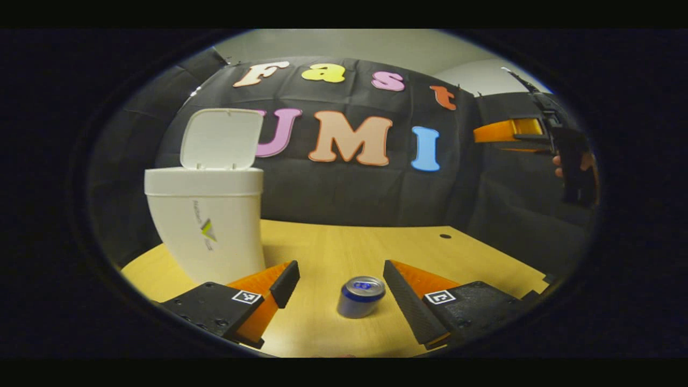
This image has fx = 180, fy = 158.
farthest of the point at 300,157 and the point at 303,304:
the point at 300,157
farthest of the point at 399,266 and the point at 393,97:
the point at 393,97
farthest of the point at 374,136 and the point at 306,256:
the point at 374,136
